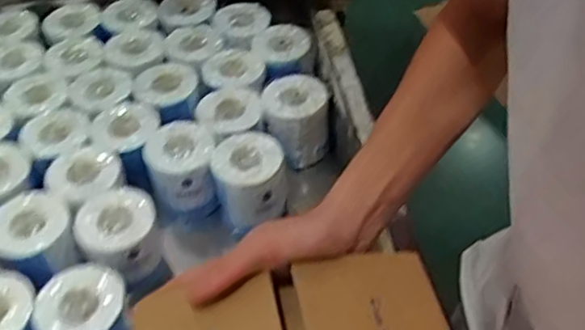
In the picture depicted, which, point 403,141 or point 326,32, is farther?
point 326,32

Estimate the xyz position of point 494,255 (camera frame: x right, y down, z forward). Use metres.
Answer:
(0.182, 0.082, 0.561)

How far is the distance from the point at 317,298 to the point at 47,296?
396 millimetres

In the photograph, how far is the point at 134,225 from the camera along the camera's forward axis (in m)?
0.749

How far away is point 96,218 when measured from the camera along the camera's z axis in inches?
29.44

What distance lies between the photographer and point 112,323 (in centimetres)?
66.8

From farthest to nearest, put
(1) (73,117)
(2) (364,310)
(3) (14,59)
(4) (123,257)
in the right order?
(3) (14,59), (1) (73,117), (4) (123,257), (2) (364,310)

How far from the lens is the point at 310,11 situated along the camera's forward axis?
39.71 inches

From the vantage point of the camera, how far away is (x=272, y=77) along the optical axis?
921 millimetres

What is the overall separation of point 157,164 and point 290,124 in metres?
0.191

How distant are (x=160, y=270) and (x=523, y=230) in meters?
0.551

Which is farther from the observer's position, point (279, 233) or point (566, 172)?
point (279, 233)

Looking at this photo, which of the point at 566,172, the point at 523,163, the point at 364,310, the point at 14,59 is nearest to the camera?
the point at 566,172

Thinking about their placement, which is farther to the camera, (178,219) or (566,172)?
(178,219)

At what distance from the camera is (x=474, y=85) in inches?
19.23

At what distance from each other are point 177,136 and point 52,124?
176 mm

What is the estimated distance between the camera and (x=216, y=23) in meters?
1.006

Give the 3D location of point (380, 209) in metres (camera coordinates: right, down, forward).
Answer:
(0.064, 0.033, 0.455)

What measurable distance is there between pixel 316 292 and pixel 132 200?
42.2 cm

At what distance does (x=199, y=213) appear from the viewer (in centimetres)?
86.3

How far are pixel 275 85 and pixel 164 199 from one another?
23.0 centimetres

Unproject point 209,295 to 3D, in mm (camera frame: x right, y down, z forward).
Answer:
(-55, 87, 413)

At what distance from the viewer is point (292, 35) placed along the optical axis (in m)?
0.968
